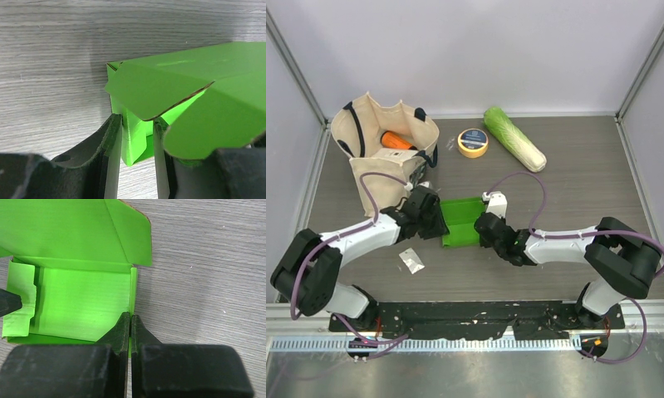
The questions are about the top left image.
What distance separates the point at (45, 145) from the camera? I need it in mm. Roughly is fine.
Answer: about 164 millimetres
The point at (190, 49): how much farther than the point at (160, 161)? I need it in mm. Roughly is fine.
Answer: about 81 millimetres
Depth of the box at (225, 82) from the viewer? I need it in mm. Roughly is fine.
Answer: about 78 millimetres
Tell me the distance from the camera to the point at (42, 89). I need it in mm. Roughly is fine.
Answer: about 145 millimetres
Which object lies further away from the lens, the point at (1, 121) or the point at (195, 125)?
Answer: the point at (1, 121)
